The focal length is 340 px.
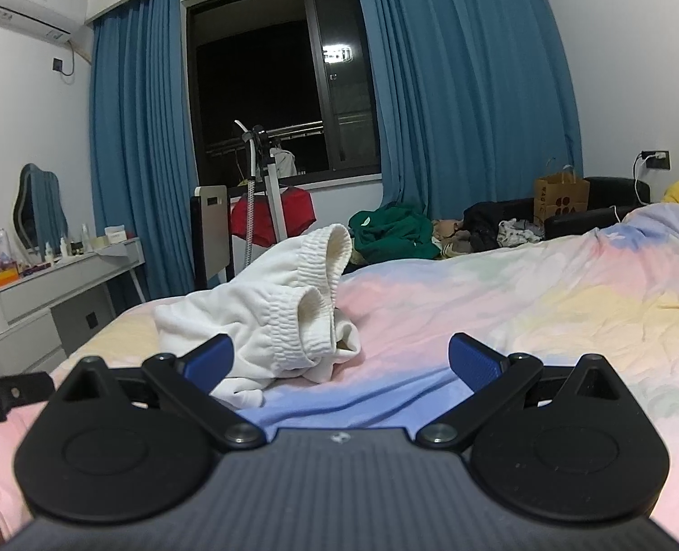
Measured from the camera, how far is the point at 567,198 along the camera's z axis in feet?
4.770

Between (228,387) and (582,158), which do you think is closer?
(228,387)

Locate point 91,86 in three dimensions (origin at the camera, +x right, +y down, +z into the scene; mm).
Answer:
(-1819, -1343, 1645)

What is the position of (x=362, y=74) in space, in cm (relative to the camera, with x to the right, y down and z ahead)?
(13.6, -122.2, 178.7)

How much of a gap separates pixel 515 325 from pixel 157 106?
2189mm

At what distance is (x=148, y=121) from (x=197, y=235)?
1.209m

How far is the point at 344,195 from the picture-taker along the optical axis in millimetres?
1863

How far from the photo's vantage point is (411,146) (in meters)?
1.711

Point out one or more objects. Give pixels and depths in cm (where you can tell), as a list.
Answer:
- brown paper bag [561,200]: 146.7 cm
- white dresser [43,302]
- dark window [264,94]
- green garment [393,234]: 149.2 cm
- shorts [264,324]: 43.0 cm
- mirror [38,209]

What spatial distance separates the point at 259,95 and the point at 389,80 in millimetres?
897

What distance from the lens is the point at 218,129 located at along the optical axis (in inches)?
83.96

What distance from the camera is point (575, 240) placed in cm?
72.7

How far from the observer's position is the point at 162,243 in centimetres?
191.7

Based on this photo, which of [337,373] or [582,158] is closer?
[337,373]

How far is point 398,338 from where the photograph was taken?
1.685 ft

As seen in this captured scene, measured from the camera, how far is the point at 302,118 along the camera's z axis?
2011 millimetres

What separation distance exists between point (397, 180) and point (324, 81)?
77.9 centimetres

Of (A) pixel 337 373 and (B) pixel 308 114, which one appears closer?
(A) pixel 337 373
